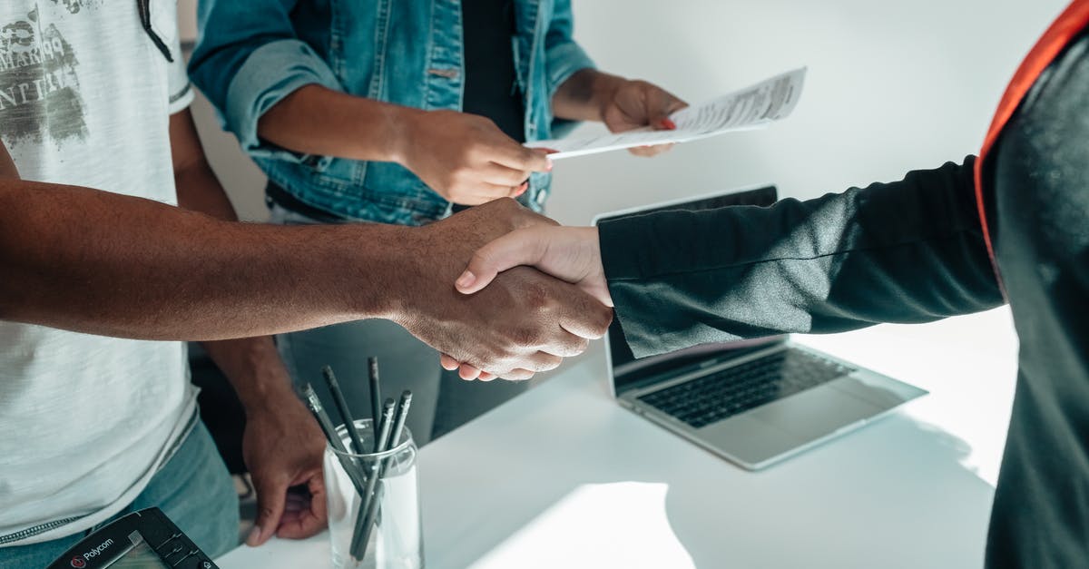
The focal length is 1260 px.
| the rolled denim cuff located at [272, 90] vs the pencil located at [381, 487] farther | the rolled denim cuff |
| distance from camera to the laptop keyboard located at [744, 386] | 1373 millimetres |
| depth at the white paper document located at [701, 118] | 1354 millimetres |
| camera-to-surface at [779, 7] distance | 1618 millimetres |
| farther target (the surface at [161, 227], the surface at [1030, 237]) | the surface at [161, 227] |
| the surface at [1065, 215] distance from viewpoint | 793 millimetres |
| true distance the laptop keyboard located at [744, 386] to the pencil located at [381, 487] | 508 millimetres |
